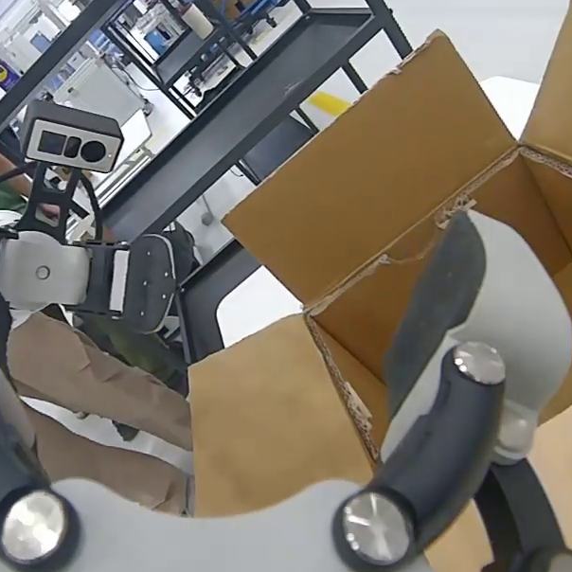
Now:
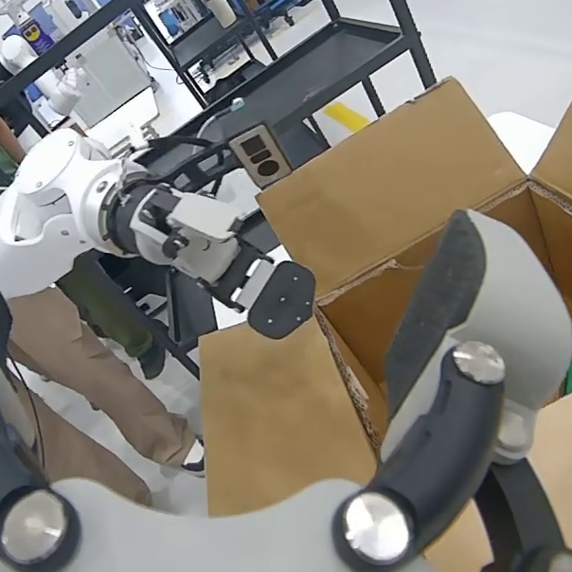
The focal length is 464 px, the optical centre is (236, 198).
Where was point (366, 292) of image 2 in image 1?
[362, 294]
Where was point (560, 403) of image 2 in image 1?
out of view
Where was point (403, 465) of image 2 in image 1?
on the gripper
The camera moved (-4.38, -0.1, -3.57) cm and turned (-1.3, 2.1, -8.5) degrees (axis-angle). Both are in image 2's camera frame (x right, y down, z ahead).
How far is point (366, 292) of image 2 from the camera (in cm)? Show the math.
Match in image 1: (362, 294)
Lens distortion: small
Without the rotation = (362, 294) rotated by (1.3, -2.1, 8.5) degrees = (329, 298)
Shift in x = 329 - 366 = -37 px
Pixels from centre = 329 - 236 = 93 px
Depth = (focal length * move right - pixels from centre * move ahead) / shift = (464 * (-4.38) - 93 * (-3.57)) / (-37) = (-2032.32 - (-332.01)) / (-37) = -1700.31 / (-37) = 46.0 cm
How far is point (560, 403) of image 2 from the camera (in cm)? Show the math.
Match in image 1: out of view, so can't triangulate
Depth ≈ 27.4 cm
